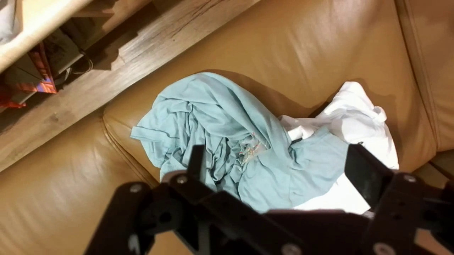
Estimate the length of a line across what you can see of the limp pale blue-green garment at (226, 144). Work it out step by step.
Real size ≈ 35.4 cm
Edges: (152, 107), (323, 193)
Apparent size = √((323 - 152)² + (193 - 107)²) = 191 px
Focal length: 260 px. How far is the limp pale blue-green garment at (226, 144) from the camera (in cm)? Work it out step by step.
Depth = focal length × real size / apparent size = 260 × 35.4 / 191 = 48.2 cm
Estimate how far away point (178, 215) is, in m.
0.116
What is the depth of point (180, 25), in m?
0.887
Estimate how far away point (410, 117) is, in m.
0.524
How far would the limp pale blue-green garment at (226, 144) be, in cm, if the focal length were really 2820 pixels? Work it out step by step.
Depth = focal length × real size / apparent size = 2820 × 35.4 / 191 = 522.7 cm
